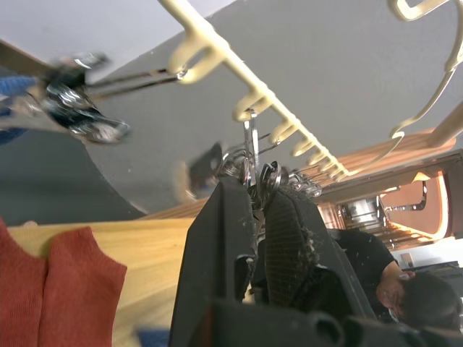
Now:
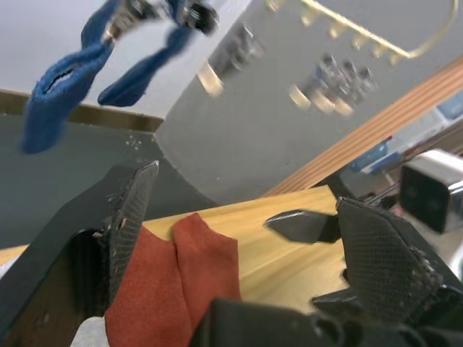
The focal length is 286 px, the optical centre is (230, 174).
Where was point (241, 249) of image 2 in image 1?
[128, 275]
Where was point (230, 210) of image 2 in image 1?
[129, 227]
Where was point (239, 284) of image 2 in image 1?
[114, 317]
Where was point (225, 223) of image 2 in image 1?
[119, 242]
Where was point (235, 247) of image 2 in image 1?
[122, 275]
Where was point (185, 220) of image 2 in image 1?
[71, 234]
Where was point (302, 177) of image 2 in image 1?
hidden
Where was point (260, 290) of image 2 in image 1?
[136, 326]
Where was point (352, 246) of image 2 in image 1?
on the gripper
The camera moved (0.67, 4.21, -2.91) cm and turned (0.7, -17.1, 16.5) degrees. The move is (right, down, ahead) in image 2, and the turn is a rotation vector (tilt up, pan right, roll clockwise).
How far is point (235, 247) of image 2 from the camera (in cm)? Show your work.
Match in image 1: (122, 275)
Lens distortion: small
With the camera's turn undone = (122, 275) rotated by (-0.7, 17.1, -16.5) degrees = (242, 287)
Parallax in y = 287 − 247 = 40 px
Pixels from centre = 287 − 174 = 113 px
Depth = (focal length × move down − pixels from centre × move ahead) ÷ parallax = (286 × 4.21 − 113 × (-2.91)) ÷ 40 = (1204.06 − (-328.83)) ÷ 40 = 1532.89 ÷ 40 = 38.3 cm
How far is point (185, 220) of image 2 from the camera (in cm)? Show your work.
Match in image 1: (71, 234)
Lens distortion: small
With the camera's turn undone = (71, 234) rotated by (-0.7, 17.1, -16.5) degrees = (189, 259)
Parallax in y = 259 − 220 = 39 px
Pixels from centre = 259 − 174 = 85 px
Depth = (focal length × move down − pixels from centre × move ahead) ÷ parallax = (286 × 4.21 − 85 × (-2.91)) ÷ 39 = (1204.06 − (-247.35)) ÷ 39 = 1451.41 ÷ 39 = 37.2 cm
